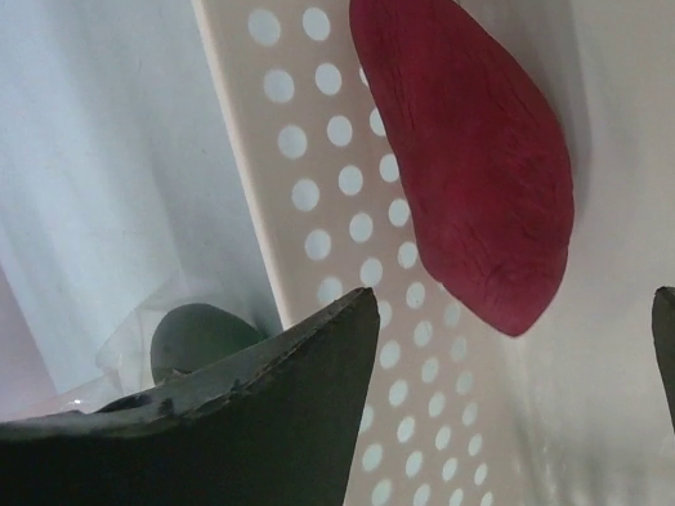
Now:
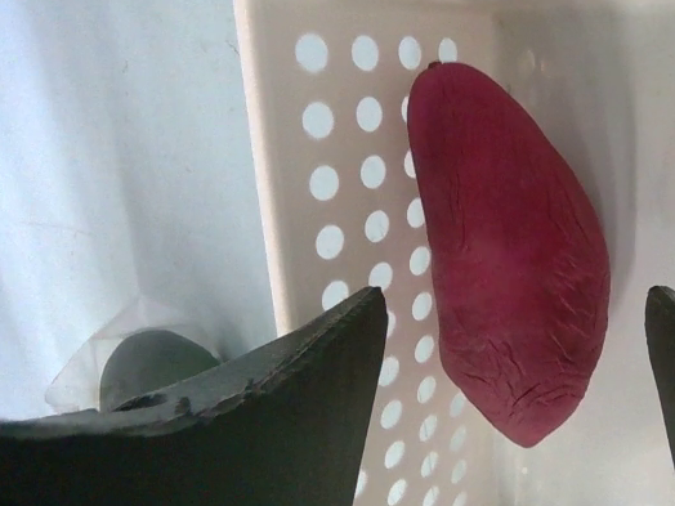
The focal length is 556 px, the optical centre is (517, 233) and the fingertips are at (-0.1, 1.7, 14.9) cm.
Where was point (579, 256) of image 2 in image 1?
[525, 133]
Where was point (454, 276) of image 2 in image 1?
[412, 167]
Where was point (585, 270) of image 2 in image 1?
[535, 148]
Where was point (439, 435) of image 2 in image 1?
[437, 343]
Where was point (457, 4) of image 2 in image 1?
out of view
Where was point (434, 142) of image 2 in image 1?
[373, 41]
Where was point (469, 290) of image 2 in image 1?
[426, 178]
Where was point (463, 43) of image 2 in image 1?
out of view
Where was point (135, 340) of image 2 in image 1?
[178, 312]
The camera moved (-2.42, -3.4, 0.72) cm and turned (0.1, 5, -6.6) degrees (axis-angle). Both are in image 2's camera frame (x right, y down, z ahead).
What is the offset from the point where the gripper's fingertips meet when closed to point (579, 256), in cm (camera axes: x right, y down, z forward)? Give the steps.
Match in image 1: (525, 133)
Lens distortion: small
Without the rotation = (525, 133) rotated by (-0.1, -5, 6.6) degrees = (488, 133)
Shift in y = 133 - 256 = -123 px
Pixels from centre = 133 - 233 = -100 px
Depth = (focal length * move down - pixels from centre * move ahead) / shift = (556 * (-3.4) - (-100) * 0.72) / (-123) = (-1890.4 - (-72)) / (-123) = -1818.4 / (-123) = 14.8 cm
Right of the camera = (x - centre x) * depth / focal length = (579 - 517) * 14.8 / 556 = 1.7 cm
Down from the camera = (y - centre y) * depth / focal length = (256 - 233) * 14.8 / 556 = 0.6 cm
From the fingertips = (right, down, depth) - fingertips = (1.7, 0.6, 14.8) - (-0.1, 1.7, 14.9) = (1.8, -1.1, -0.1) cm
Between the fingers? maybe
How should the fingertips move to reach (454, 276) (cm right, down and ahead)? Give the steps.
Match in image 1: (412, 167)
Lens distortion: small
Without the rotation = (412, 167) rotated by (-0.1, -5, 6.6) degrees = (369, 152)
Shift in y = 152 - 276 = -124 px
Pixels from centre = 152 - 233 = -81 px
Depth = (focal length * move down - pixels from centre * move ahead) / shift = (556 * (-3.4) - (-81) * 0.72) / (-124) = (-1890.4 - (-58.32)) / (-124) = -1832.08 / (-124) = 14.8 cm
Right of the camera = (x - centre x) * depth / focal length = (454 - 517) * 14.8 / 556 = -1.7 cm
Down from the camera = (y - centre y) * depth / focal length = (276 - 233) * 14.8 / 556 = 1.1 cm
From the fingertips = (right, down, depth) - fingertips = (-1.7, 1.1, 14.8) - (-0.1, 1.7, 14.9) = (-1.6, -0.6, -0.1) cm
Between the fingers? yes
